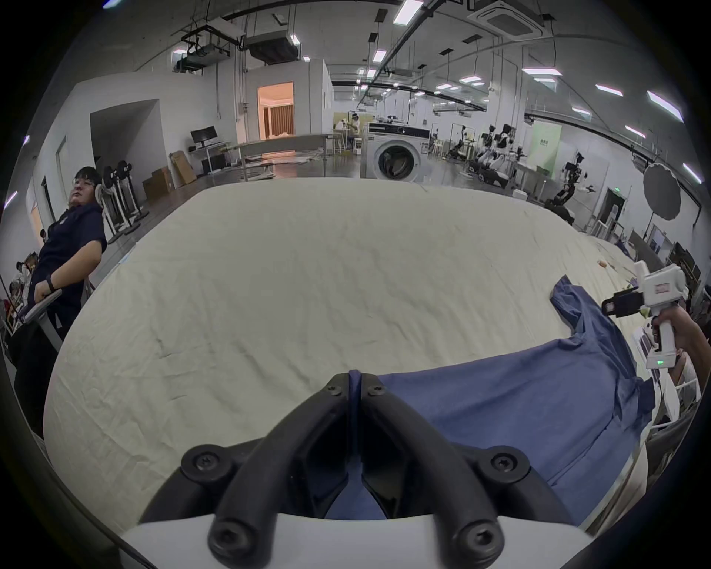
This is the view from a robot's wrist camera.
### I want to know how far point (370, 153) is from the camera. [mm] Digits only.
1704

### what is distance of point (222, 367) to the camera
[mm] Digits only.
202

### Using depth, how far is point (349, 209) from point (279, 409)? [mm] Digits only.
497

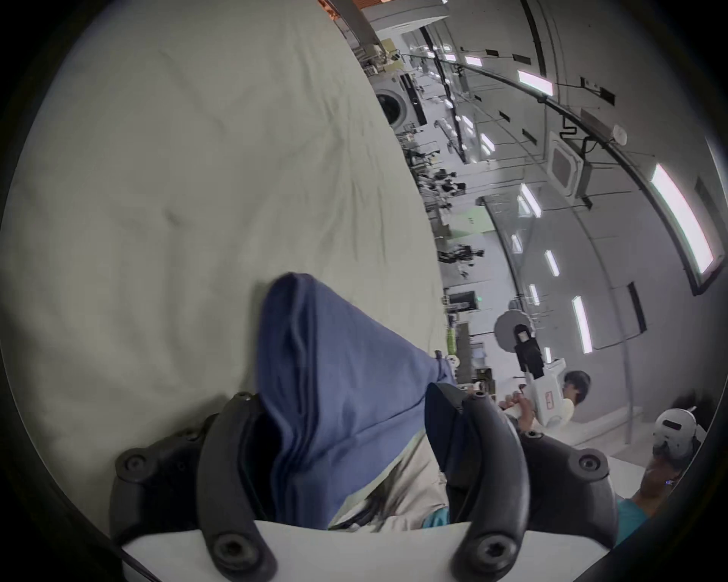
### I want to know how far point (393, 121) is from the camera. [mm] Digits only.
1678

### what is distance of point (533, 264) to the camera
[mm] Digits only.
7830

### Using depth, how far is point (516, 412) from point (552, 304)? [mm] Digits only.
9821

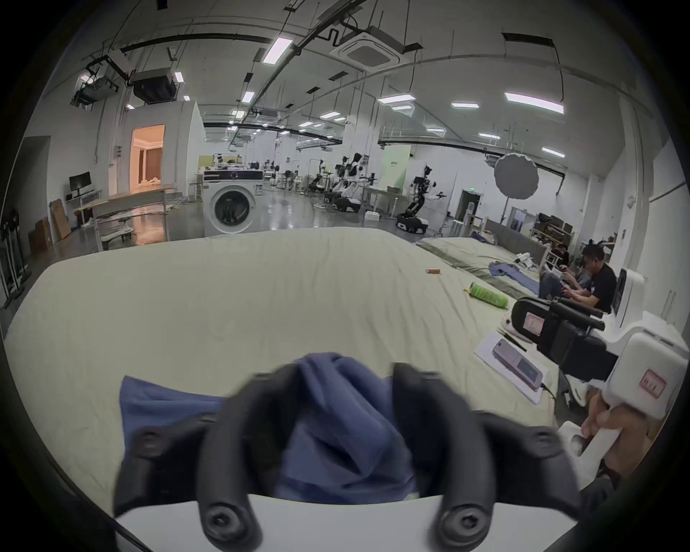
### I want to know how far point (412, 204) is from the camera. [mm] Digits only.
4227

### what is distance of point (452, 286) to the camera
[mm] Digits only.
695

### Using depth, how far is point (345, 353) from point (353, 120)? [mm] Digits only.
8025

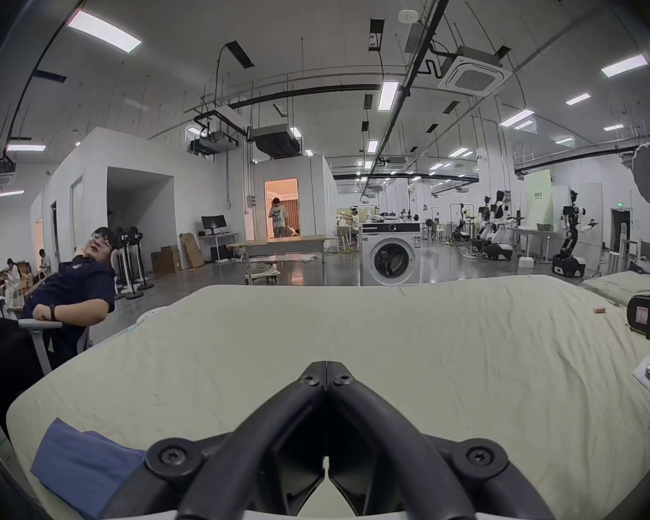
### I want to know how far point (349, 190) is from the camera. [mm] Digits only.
8414

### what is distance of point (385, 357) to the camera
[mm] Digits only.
461

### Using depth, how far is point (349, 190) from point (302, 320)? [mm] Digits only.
8315

